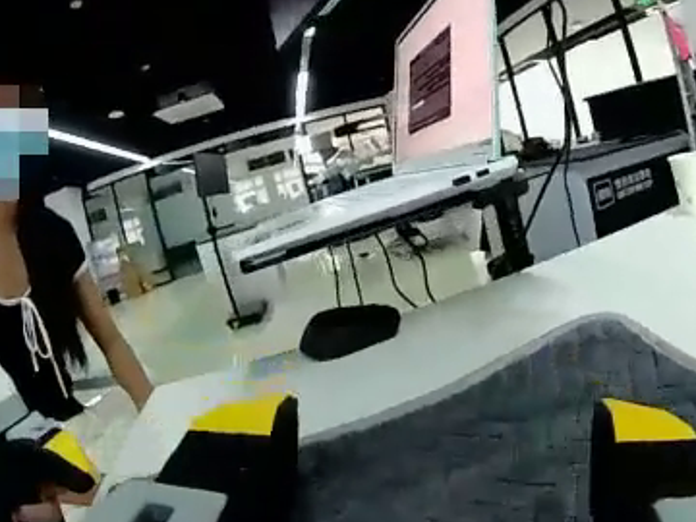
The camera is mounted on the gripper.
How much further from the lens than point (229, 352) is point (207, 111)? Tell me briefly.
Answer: Something like 227 cm.
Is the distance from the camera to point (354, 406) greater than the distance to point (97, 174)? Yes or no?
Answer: No
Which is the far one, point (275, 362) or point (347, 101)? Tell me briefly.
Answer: Farther: point (347, 101)
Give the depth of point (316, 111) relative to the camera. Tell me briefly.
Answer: Maybe 537 cm.
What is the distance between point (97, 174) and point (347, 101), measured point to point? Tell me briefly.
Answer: Close to 415 cm.
